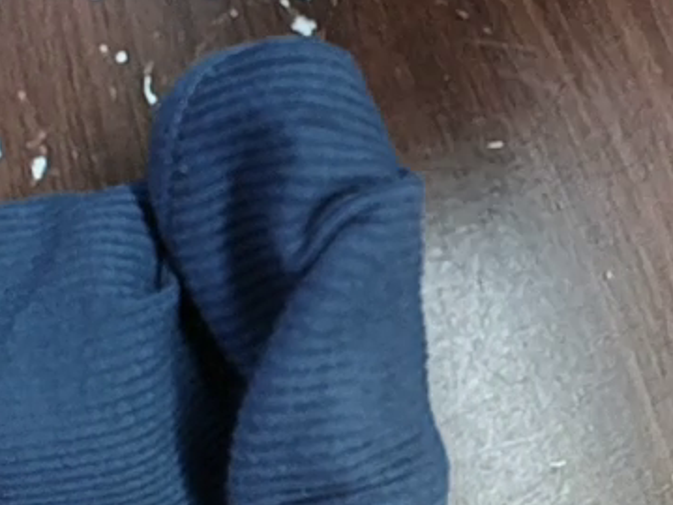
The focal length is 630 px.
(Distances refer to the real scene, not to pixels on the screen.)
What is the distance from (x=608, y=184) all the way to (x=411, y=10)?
0.055 meters

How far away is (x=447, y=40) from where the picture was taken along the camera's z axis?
0.400 feet

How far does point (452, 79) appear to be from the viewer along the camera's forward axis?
121 millimetres

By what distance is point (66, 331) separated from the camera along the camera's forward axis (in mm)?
85

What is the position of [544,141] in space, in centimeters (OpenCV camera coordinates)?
(4.3, -2.3, 12.4)

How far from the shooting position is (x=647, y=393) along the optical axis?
0.401 feet

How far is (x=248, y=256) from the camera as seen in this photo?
0.078 meters

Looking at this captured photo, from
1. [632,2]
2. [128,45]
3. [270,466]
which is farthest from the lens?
[632,2]

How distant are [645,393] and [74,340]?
0.111 meters

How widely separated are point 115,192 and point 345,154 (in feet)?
0.125

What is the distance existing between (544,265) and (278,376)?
0.229ft

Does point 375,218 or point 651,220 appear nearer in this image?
point 375,218

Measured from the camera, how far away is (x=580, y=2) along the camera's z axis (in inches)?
5.17

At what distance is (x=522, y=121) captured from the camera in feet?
0.404

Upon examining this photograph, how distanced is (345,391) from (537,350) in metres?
0.060

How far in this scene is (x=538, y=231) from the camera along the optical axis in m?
0.121

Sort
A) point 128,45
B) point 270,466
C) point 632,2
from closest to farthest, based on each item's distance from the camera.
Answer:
point 270,466, point 128,45, point 632,2

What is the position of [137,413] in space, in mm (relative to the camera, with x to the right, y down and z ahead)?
(-29, 23, 86)

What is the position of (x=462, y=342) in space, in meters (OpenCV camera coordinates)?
(0.023, 0.017, 0.114)

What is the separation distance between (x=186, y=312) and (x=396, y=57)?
64 millimetres

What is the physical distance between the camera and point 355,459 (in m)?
0.071

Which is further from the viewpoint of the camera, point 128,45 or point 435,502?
point 128,45

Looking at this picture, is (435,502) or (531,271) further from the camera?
(531,271)
